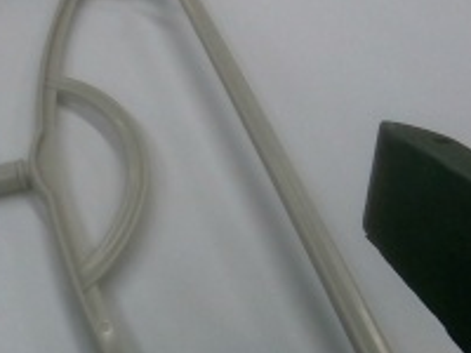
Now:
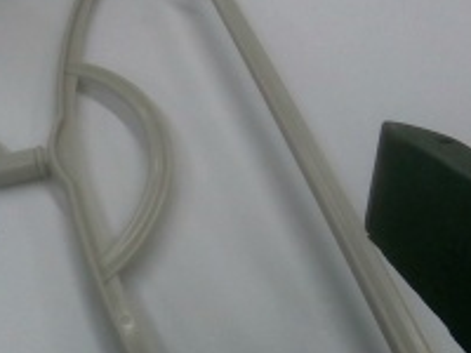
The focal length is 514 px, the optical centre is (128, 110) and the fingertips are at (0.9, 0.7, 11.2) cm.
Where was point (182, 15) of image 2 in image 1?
[159, 29]
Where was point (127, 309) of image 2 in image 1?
[106, 316]
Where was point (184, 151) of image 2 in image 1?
[161, 163]
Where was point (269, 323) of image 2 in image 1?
[242, 327]
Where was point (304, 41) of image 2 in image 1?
[277, 53]
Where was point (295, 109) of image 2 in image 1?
[268, 120]
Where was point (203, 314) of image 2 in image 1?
[179, 319]
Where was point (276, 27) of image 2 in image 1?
[249, 40]
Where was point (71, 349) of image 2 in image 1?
out of view
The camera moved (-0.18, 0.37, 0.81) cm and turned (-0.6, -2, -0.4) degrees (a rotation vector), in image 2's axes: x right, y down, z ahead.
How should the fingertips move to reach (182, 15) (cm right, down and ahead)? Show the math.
Same point in image 1: (159, 29)
Lens distortion: small
With the camera's turn undone = (159, 29) rotated by (0.6, 2, 0.4) degrees = (178, 24)
Disparity in y = 24 - 15 = 9 px, too small to triangulate
Depth by eye ≈ 29.9 cm
Right of the camera = (x - centre x) × depth / focal length = (182 - 128) × 29.9 / 514 = 3.1 cm
Down from the camera = (y - centre y) × depth / focal length = (15 - 110) × 29.9 / 514 = -5.5 cm
Offset = (right, down, depth) - fingertips = (3.1, -5.5, 29.9) - (0.9, 0.7, 11.2) = (2.2, -6.2, 18.7) cm
Would closing now pinch that exact spot? no
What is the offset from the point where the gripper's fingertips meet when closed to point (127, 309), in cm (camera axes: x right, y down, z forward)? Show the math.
Same point in image 1: (106, 316)
Lens distortion: small
With the camera's turn undone = (106, 316) rotated by (0.6, 2, 0.4) degrees = (123, 309)
Disparity in x = 123 - 127 = -4 px, too small to triangulate
Depth by eye ≈ 17.7 cm
Right of the camera = (x - centre x) × depth / focal length = (127 - 128) × 17.7 / 514 = 0.0 cm
Down from the camera = (y - centre y) × depth / focal length = (309 - 110) × 17.7 / 514 = 6.9 cm
Offset = (right, down, depth) - fingertips = (0.0, 6.9, 17.7) - (0.9, 0.7, 11.2) = (-0.9, 6.2, 6.5) cm
Would closing now pinch that exact spot? no
